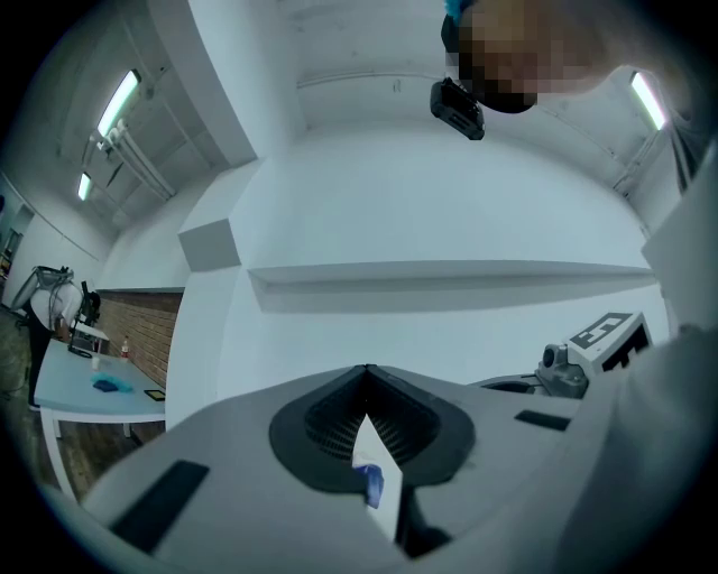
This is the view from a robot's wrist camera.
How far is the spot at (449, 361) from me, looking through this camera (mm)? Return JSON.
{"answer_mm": 569}
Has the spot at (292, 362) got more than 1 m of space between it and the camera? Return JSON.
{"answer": false}
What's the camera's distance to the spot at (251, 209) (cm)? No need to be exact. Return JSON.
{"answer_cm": 66}
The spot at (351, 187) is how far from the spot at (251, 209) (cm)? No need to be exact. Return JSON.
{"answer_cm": 49}
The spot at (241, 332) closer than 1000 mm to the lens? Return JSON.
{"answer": true}
